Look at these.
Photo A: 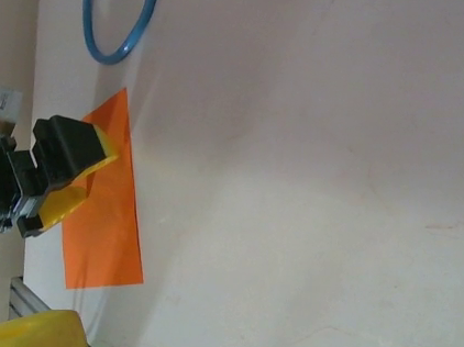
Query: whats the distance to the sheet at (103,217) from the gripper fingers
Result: 42.9 cm
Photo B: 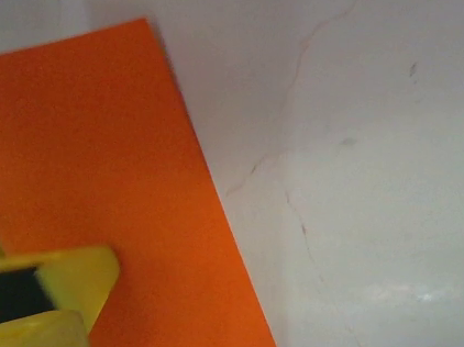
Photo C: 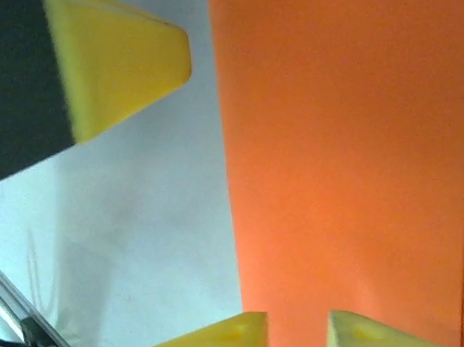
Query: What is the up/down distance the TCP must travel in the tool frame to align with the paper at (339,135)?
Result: 2.0 cm up
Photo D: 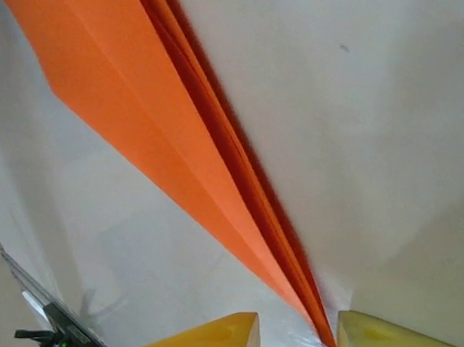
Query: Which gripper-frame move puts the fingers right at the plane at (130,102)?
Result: 4.6 cm left, then 3.8 cm up, then 4.5 cm forward
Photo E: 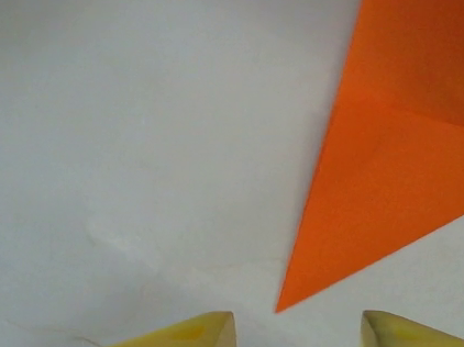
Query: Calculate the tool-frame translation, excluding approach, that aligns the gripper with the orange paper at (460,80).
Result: 6.4 cm right, then 3.0 cm up
